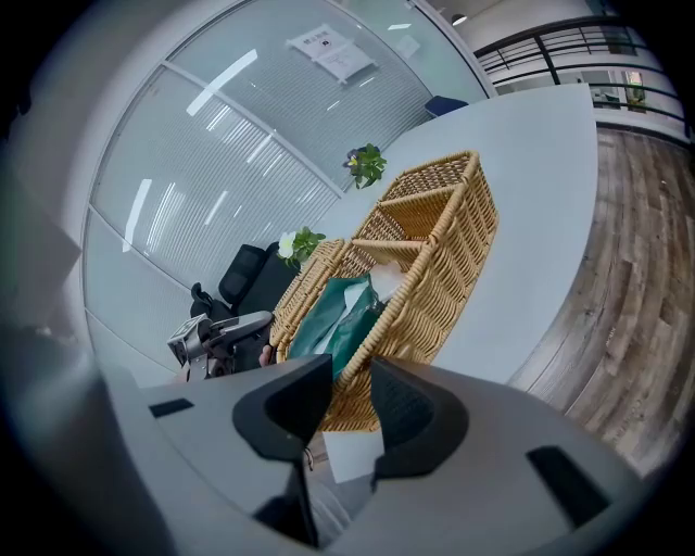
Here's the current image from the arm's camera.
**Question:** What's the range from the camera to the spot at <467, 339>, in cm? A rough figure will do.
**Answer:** Around 13 centimetres

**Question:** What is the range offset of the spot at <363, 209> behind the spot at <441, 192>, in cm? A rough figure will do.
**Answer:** Around 38 centimetres

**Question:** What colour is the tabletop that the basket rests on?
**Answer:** White

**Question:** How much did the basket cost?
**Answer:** Can't tell from the photo

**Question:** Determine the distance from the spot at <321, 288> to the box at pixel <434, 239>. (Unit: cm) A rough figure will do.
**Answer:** Around 14 centimetres

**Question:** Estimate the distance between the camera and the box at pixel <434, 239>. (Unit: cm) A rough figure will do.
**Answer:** Around 11 centimetres

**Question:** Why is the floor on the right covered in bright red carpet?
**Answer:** The floor on the right isn't red carpet; it has a brownish-grey wood-plank look.

